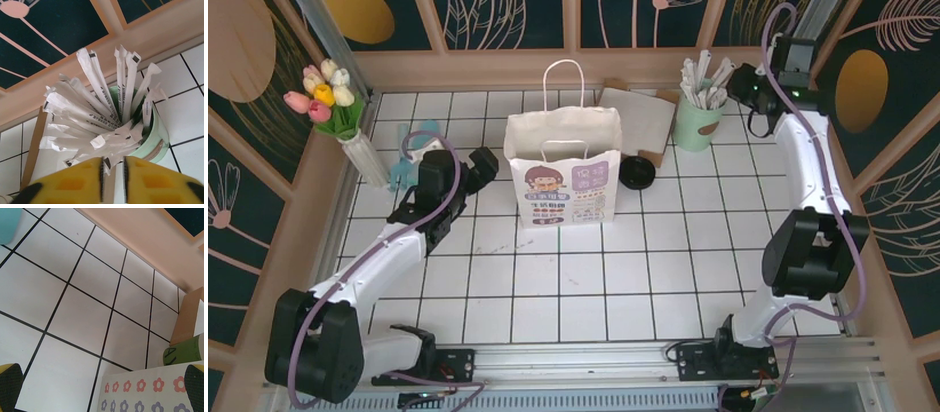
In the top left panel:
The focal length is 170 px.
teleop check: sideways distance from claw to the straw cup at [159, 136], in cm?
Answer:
right: 6.9
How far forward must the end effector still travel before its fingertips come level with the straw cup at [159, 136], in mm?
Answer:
128
